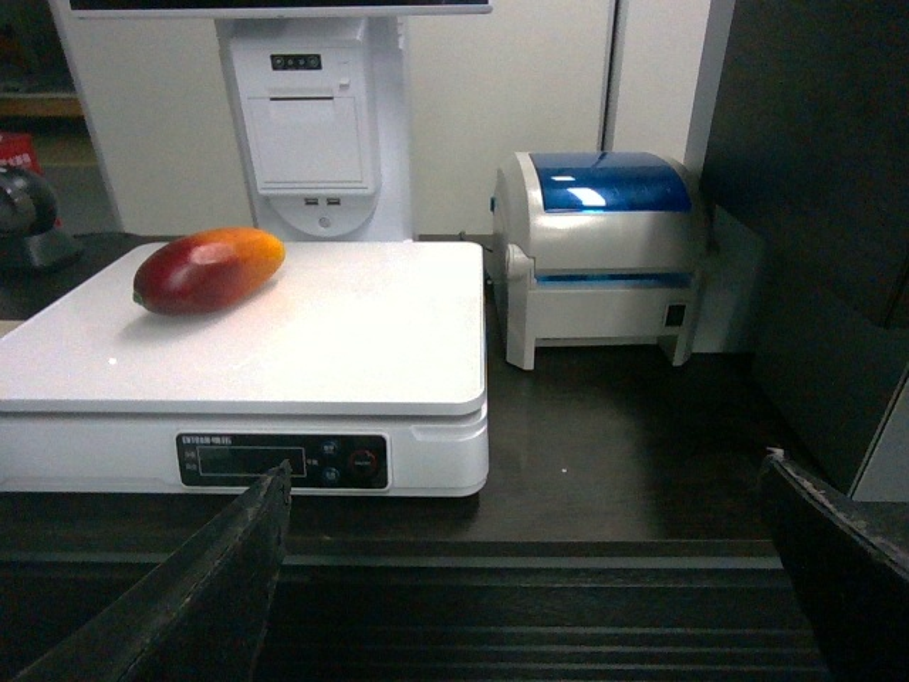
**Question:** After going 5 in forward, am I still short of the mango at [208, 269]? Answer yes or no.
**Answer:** yes

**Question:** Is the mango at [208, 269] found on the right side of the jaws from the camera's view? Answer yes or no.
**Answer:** no

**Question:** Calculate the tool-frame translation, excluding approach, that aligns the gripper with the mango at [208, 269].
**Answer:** 7.8 in to the left; 3.4 in down

